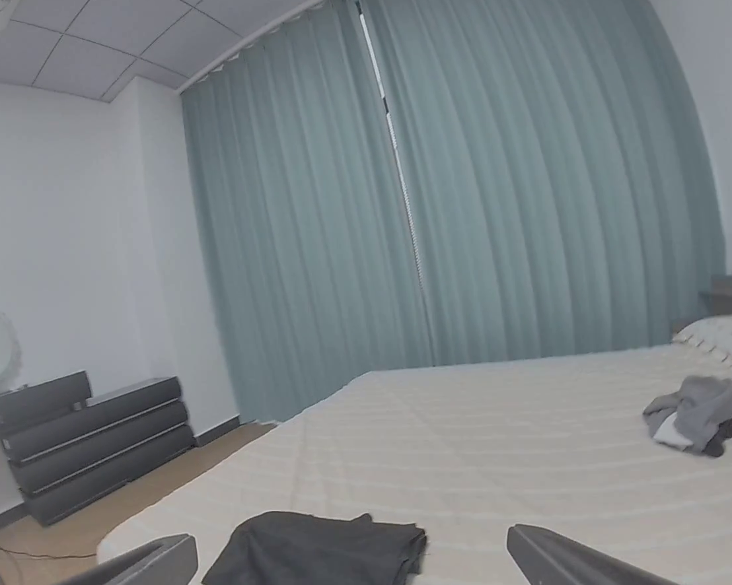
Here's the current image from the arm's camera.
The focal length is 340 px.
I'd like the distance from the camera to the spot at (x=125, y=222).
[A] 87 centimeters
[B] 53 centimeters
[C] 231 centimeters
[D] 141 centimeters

C

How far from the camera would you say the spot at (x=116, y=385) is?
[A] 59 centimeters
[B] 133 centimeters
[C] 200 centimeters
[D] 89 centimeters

C

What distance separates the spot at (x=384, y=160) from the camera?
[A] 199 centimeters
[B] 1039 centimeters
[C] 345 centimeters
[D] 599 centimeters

A

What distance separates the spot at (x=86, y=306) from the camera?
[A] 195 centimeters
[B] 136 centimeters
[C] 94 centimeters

A

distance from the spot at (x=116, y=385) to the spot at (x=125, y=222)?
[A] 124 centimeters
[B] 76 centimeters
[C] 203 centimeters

A

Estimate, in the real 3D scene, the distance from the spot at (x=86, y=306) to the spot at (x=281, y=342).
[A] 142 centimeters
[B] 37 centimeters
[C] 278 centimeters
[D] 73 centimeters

A

